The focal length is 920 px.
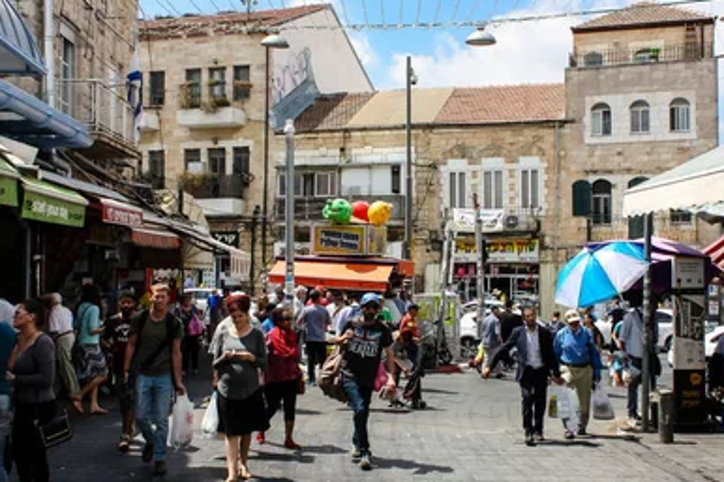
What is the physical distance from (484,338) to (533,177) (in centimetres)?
2033

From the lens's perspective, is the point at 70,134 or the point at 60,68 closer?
the point at 70,134

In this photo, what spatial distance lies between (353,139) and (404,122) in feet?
7.68

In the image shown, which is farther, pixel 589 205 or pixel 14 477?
pixel 589 205

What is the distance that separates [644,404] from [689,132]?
1101 inches

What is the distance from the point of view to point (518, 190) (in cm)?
3855

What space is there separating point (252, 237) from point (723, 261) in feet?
98.0

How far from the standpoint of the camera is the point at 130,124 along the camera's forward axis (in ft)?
72.7

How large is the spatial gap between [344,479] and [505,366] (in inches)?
504

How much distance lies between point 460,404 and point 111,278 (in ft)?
28.2

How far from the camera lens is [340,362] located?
9.33 metres

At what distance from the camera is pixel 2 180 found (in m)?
9.59

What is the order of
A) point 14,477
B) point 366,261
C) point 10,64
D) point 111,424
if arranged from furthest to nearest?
point 366,261 → point 10,64 → point 111,424 → point 14,477

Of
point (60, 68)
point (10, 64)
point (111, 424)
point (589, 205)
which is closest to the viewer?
point (111, 424)

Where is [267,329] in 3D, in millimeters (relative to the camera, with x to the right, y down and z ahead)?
(-1444, 1348, 14178)

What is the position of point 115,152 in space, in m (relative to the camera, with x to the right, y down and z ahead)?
(-5.52, -1.98, 20.89)

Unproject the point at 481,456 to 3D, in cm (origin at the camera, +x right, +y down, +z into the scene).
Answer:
(124, 224, 953)

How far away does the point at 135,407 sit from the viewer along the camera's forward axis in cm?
839

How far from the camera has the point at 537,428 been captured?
1069 centimetres

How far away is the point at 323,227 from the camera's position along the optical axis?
2275 cm

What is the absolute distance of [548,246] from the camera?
125 feet

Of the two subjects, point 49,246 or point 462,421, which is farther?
point 49,246

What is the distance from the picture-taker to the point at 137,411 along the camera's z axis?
825 centimetres
